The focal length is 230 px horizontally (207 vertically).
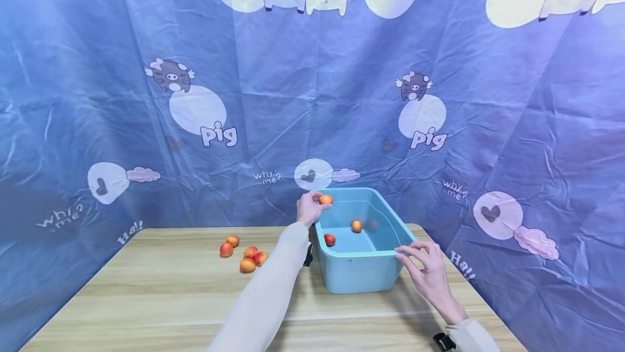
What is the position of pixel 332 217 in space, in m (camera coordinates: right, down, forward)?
(0.068, 0.155, 0.775)

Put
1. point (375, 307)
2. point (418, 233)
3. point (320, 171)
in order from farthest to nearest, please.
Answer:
point (418, 233) > point (320, 171) > point (375, 307)

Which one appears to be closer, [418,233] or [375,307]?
[375,307]

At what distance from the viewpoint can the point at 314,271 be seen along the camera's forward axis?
639 millimetres

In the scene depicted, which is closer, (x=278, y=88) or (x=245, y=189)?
(x=278, y=88)

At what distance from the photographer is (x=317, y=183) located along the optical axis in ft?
2.452

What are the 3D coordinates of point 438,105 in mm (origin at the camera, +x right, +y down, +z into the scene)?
(350, -218, 642)

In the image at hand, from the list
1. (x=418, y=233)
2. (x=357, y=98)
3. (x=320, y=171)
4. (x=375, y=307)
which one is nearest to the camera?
(x=375, y=307)

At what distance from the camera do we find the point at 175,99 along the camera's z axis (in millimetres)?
558

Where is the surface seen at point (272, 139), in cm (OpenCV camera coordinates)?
(-11.3, -11.6, 64.1)

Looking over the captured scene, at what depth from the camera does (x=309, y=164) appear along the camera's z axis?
711 millimetres

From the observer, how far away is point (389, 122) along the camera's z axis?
656mm

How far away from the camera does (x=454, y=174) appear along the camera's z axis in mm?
692

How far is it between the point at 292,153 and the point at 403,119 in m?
0.339

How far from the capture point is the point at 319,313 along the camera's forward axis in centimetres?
51.8

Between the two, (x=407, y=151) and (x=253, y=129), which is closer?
(x=253, y=129)

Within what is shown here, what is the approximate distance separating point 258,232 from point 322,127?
0.447 meters

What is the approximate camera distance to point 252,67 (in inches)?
21.42

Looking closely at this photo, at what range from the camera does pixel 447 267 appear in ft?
2.179

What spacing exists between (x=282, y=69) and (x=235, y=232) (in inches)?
22.29

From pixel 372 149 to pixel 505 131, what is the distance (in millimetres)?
320

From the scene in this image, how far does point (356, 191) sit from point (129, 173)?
27.19 inches

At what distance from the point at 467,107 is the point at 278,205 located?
643 millimetres
